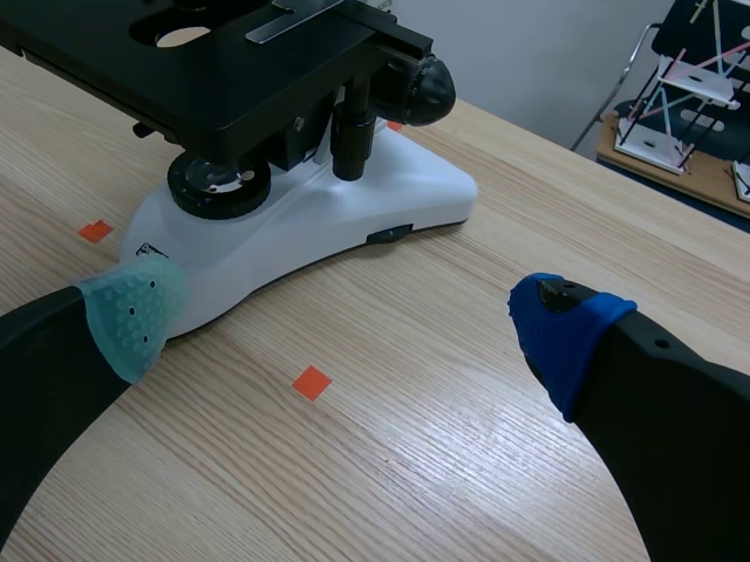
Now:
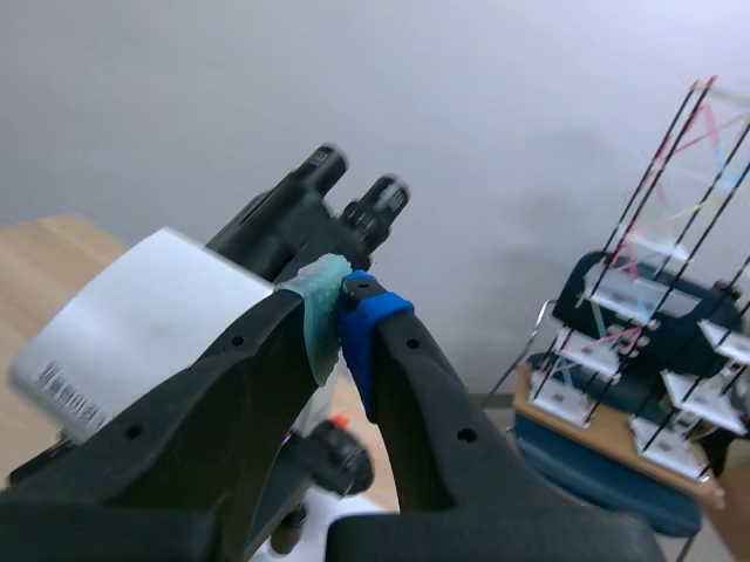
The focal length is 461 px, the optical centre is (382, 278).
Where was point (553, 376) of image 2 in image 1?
[644, 121]
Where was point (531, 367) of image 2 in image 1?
[618, 114]
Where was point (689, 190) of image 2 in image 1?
out of view
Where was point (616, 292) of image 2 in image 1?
out of view
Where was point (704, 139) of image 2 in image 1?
out of view
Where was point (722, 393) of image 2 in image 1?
out of view
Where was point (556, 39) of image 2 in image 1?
out of view
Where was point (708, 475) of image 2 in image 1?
out of view
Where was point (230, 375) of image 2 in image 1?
on the gripper
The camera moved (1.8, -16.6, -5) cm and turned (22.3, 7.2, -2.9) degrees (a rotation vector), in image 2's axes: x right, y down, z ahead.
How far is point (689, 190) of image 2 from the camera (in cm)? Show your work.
Match in image 1: out of view, so can't triangulate
Depth ~ 123.2 cm
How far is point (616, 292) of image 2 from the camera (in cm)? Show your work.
Match in image 1: out of view, so can't triangulate
Depth ~ 107.8 cm
